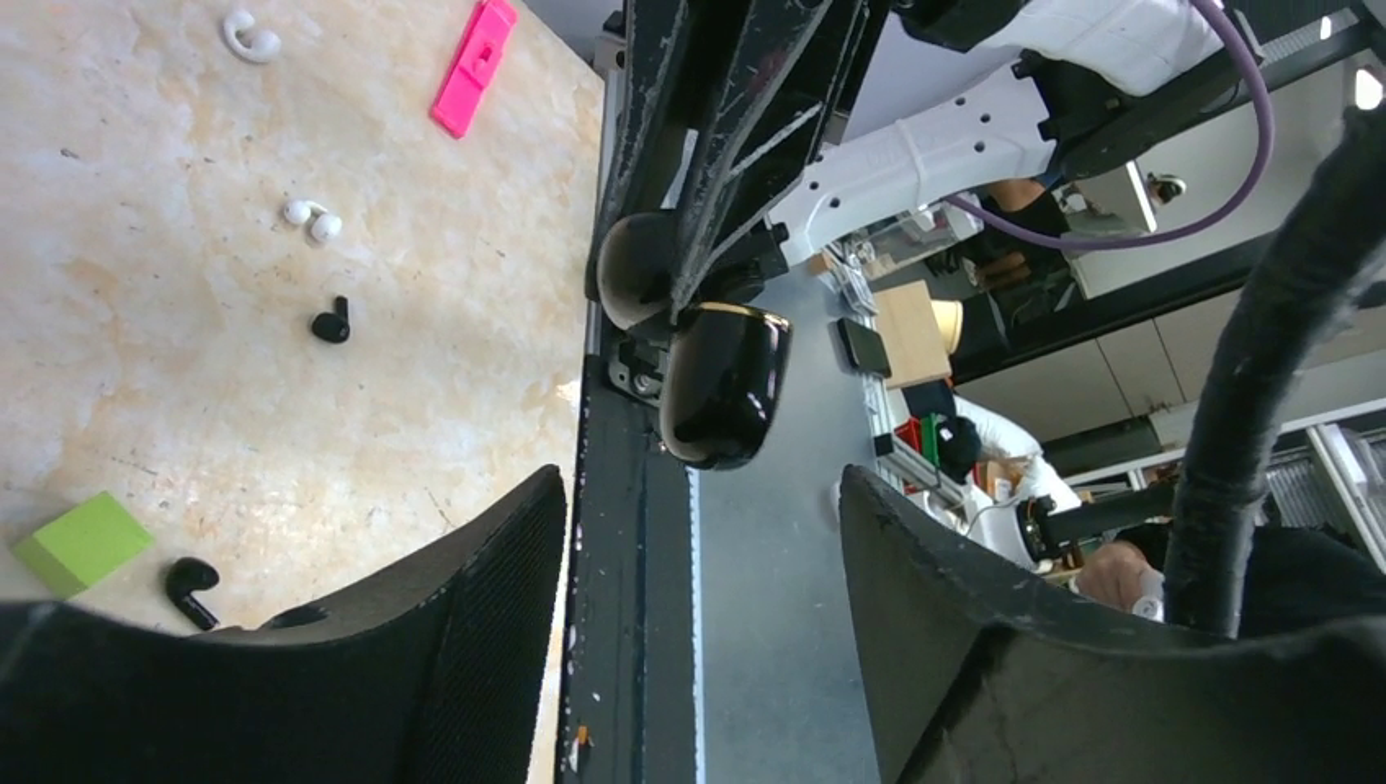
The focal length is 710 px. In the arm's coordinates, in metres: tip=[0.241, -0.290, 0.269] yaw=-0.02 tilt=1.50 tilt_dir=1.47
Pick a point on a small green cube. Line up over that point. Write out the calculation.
Small green cube: at (79, 547)
Spot straight below the gripper: (235, 667)
Error right in the picture ≈ -0.069 m
Error up in the picture ≈ 0.024 m
Picture right, in the arm's axes = (cos(yaw), sin(yaw)) = (cos(-0.02), sin(-0.02)) = (1.000, -0.020)
Picture up, in the arm's axes = (-sin(yaw), cos(yaw)) = (0.020, 1.000)
Move = error right × picture right + error up × picture up = -0.069 × (1.000, -0.020) + 0.024 × (0.020, 1.000) = (-0.069, 0.025) m
Target = tip + move = (0.241, -0.290) + (-0.069, 0.025) = (0.172, -0.265) m
Length of the move = √((-0.069)² + 0.025²) = 0.073 m
Already lined up (within 0.02 m)? 0.073 ≥ 0.02, so no
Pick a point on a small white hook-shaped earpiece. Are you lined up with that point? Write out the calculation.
Small white hook-shaped earpiece: at (304, 211)
Spot straight below the gripper: (235, 667)
Error right in the picture ≈ -0.048 m (measured in the arm's xy plane; from this camera angle, the point appears right of the landing spot)
Error up in the picture ≈ 0.221 m
Picture right, in the arm's axes = (cos(yaw), sin(yaw)) = (cos(-0.02), sin(-0.02)) = (1.000, -0.020)
Picture up, in the arm's axes = (-sin(yaw), cos(yaw)) = (0.020, 1.000)
Move = error right × picture right + error up × picture up = -0.048 × (1.000, -0.020) + 0.221 × (0.020, 1.000) = (-0.044, 0.222) m
Target = tip + move = (0.241, -0.290) + (-0.044, 0.222) = (0.197, -0.068) m
Length of the move = √((-0.044)² + 0.222²) = 0.226 m
Lined up (within 0.02 m)? 0.226 ≥ 0.02, so no
